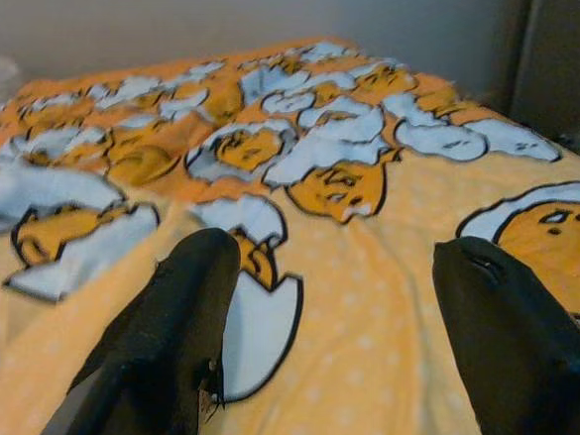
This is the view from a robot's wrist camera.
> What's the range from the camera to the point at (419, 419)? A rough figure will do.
24 cm.
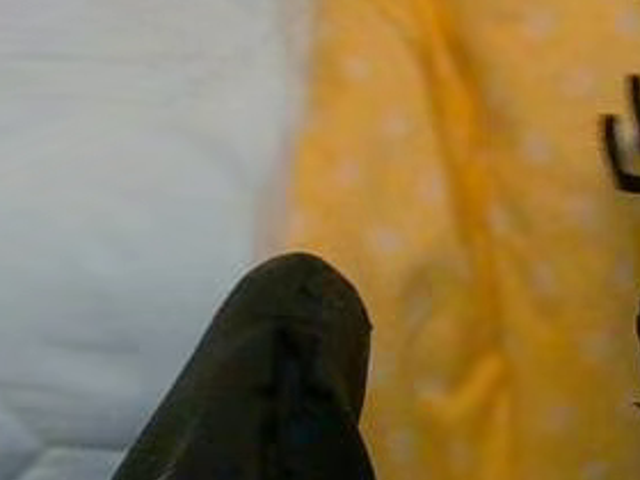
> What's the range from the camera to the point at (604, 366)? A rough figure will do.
31 cm.
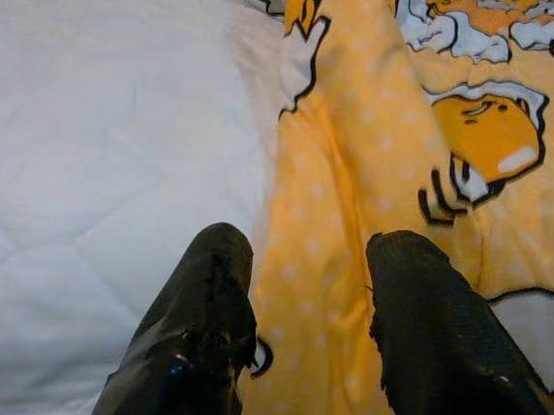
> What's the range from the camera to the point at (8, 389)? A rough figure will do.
28 cm.
